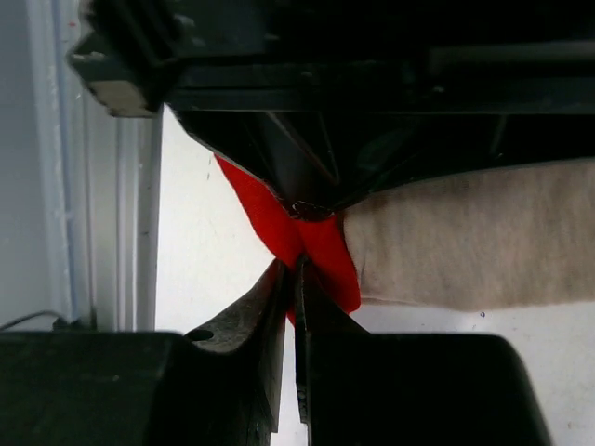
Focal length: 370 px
> How much more depth does point [99, 153] have than point [178, 109], in inches? Tell me briefly.
Just about 5.9 inches.
> Given point [193, 319] and point [181, 64], return the one farther from the camera. Answer in a sentence.
I'd go with point [193, 319].
> Along the viewing direction, how far away is point [410, 203], in inches? Answer in a sentence.
It's about 5.4 inches away.
> What distance is point [57, 74] from the camera at, in inches? Tell me briefly.
Roughly 8.4 inches from the viewpoint.
> Camera-to-point [310, 220] range, in inches? Answer in a sentence.
That's 5.1 inches.
> Straight-line distance, point [193, 319] to point [178, 109], in inches? Tell me briefly.
Best guess: 6.9 inches.
> How much is the distance from point [310, 220] to point [57, 74], in inches? Tell me briefly.
7.5 inches or so.
> Tell me the distance between point [99, 153] and point [410, 203]. In inches, please. Answer in a sentence.
I'd say 7.2 inches.
